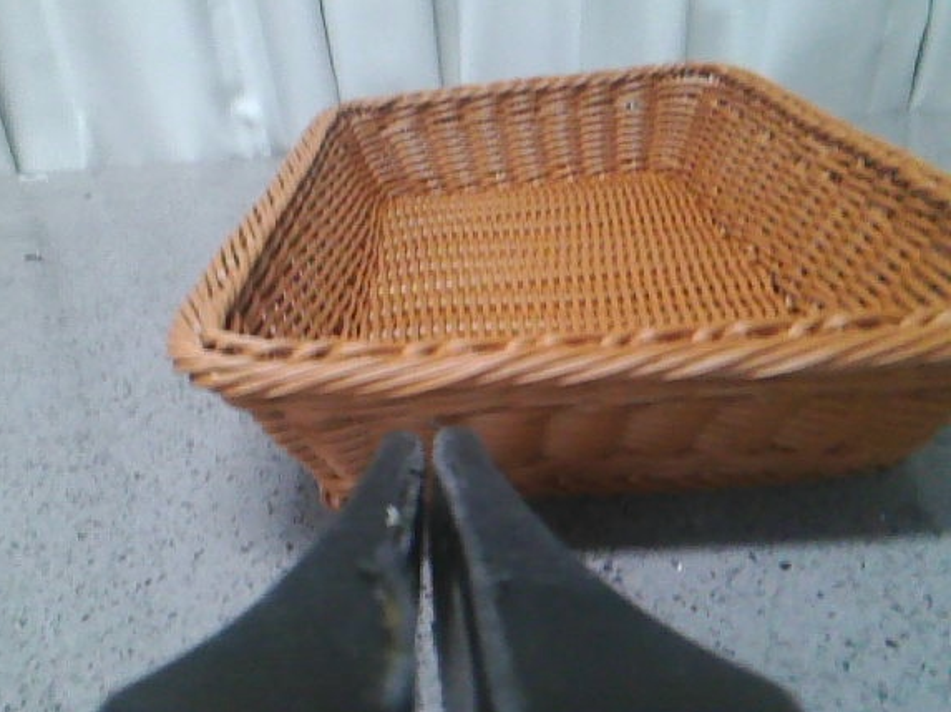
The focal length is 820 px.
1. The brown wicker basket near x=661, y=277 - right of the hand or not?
Yes.
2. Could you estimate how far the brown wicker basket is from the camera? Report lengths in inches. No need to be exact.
14 in.
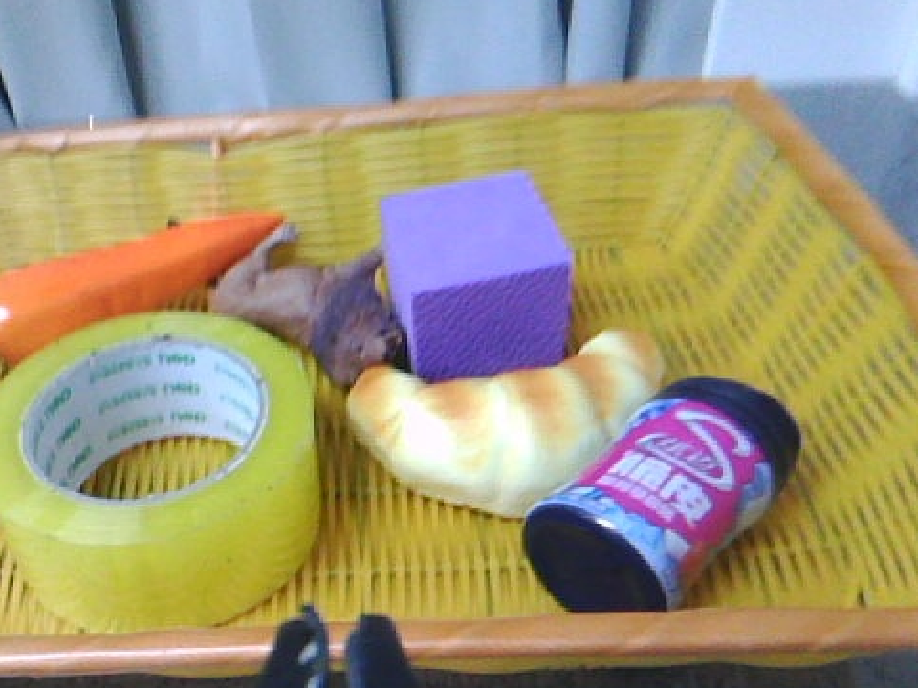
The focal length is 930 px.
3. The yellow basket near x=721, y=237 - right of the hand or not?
Yes.
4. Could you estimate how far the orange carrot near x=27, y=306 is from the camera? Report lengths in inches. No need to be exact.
15 in.
